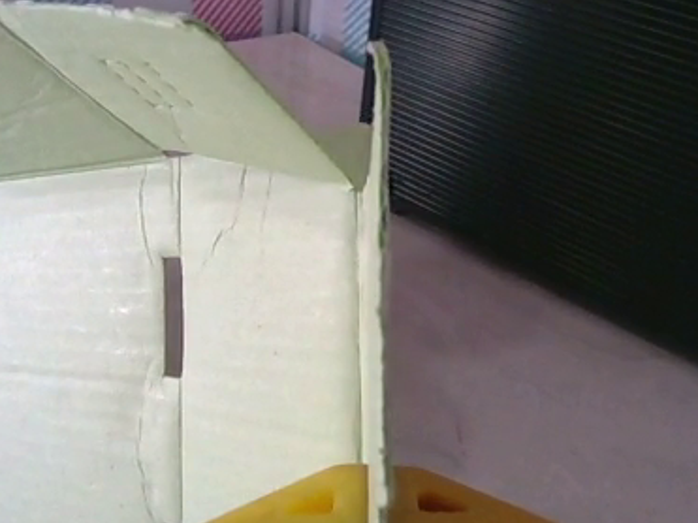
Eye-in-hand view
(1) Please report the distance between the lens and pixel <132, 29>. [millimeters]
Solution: 82 mm
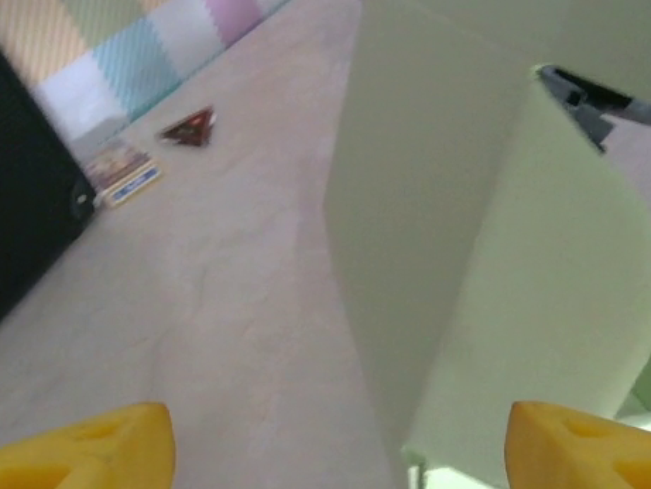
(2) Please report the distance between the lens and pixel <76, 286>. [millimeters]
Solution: 439 mm
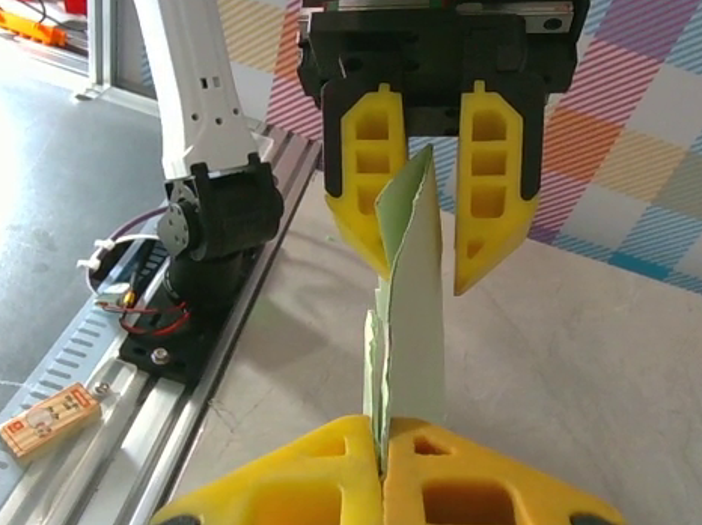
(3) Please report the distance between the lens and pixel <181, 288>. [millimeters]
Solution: 518 mm
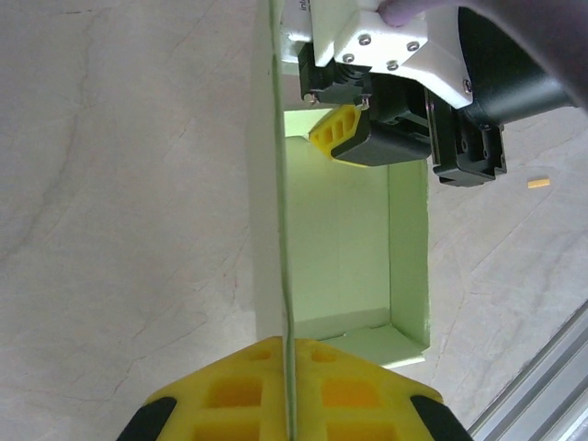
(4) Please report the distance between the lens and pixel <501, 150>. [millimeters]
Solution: 167 mm
